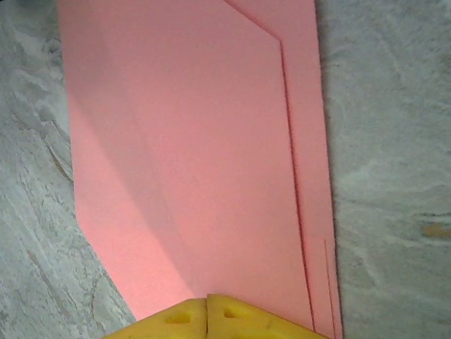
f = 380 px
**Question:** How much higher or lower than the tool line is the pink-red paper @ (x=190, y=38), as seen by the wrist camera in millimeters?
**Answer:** 63 mm up.

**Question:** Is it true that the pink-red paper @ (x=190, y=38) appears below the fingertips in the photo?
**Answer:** No.

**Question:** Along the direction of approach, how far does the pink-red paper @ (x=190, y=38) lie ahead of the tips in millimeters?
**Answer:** 22 mm.

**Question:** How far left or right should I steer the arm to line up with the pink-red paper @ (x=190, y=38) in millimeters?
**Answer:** 4 mm to the left.

